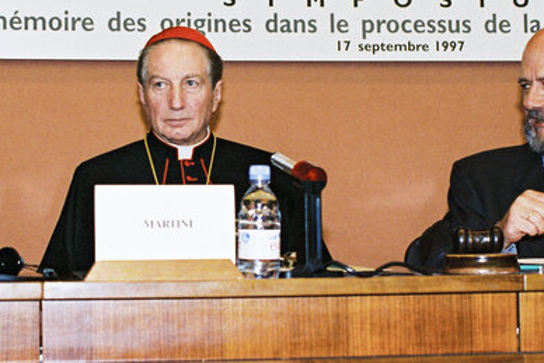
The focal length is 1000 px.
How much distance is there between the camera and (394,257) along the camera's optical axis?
3328 millimetres

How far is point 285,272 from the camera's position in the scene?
1.95 m

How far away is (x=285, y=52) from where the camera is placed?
10.5ft

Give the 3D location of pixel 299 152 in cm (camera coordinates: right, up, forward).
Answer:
(9, 10, 330)

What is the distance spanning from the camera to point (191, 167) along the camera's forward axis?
9.68 ft

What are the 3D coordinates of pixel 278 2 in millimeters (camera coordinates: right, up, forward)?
(19, 569, 3185)

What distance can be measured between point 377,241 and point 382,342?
1651 mm

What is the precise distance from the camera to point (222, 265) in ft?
5.59

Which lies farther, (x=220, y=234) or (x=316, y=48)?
(x=316, y=48)

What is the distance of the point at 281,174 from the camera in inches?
111

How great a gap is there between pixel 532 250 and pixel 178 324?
4.38 ft

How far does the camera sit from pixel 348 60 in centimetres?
326

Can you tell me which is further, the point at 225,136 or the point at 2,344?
the point at 225,136

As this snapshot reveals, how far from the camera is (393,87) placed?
10.9 ft

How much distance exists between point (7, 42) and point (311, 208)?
1.46 meters

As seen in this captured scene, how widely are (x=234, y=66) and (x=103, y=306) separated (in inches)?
68.7

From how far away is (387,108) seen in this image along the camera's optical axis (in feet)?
10.9

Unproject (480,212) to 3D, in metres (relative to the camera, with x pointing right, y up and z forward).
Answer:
(0.57, -0.08, 2.81)

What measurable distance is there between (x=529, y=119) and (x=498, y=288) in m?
1.24

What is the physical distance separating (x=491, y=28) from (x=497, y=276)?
5.60 feet
